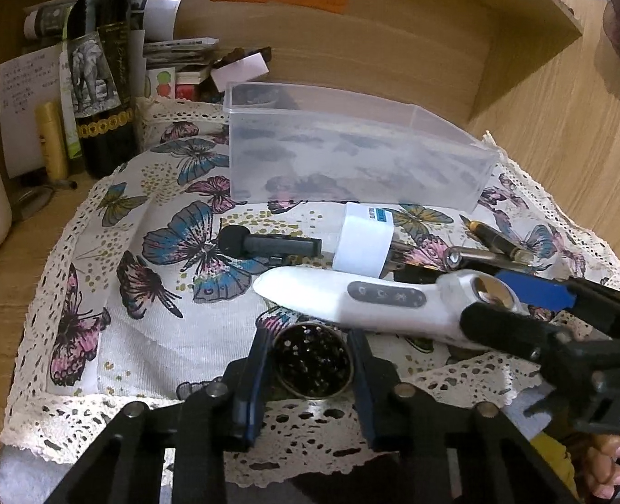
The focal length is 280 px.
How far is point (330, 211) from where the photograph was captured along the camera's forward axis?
0.220 metres

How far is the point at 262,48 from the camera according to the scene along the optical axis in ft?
1.013

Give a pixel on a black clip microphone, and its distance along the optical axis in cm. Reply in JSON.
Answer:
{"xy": [266, 245], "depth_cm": 15.5}

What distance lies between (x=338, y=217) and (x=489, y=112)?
1.545 ft

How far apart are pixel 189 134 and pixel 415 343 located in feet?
1.031

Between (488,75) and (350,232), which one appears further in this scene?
(488,75)

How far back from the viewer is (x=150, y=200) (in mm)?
198

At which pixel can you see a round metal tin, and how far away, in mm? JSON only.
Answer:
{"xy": [314, 364], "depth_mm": 107}

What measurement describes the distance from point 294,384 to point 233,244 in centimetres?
8.5

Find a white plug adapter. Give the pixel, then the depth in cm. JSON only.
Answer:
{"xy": [364, 241], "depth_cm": 15.3}

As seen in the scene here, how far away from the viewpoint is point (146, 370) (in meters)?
0.096

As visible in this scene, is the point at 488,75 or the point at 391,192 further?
the point at 488,75

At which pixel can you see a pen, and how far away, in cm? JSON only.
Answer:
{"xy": [494, 241], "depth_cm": 20.4}

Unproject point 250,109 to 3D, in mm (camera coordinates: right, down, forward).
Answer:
(-38, -92, 162)

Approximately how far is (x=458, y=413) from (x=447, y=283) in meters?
0.077

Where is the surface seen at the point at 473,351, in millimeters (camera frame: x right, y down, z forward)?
(95, 57, 135)

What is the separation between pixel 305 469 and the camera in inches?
3.27

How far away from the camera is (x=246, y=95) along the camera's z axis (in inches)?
11.34

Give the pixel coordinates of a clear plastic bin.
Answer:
(357, 154)

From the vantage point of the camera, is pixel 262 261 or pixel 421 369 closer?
pixel 421 369

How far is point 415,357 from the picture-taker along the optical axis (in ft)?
0.426

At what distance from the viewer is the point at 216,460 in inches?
1.97

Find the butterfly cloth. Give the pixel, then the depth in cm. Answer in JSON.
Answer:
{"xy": [129, 314], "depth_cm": 11.2}
